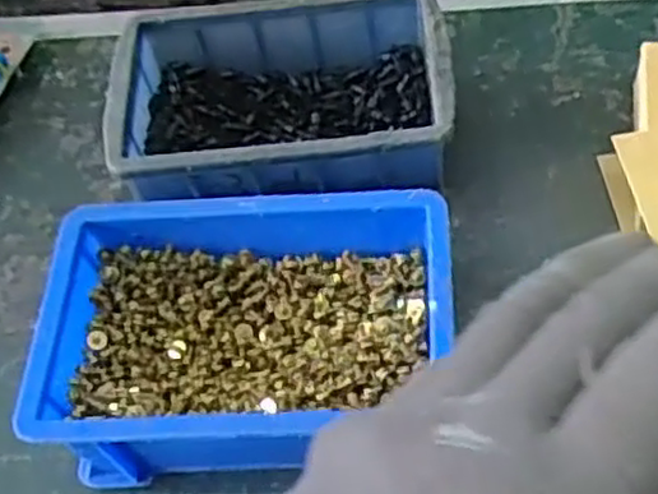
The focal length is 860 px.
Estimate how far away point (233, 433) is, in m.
0.299
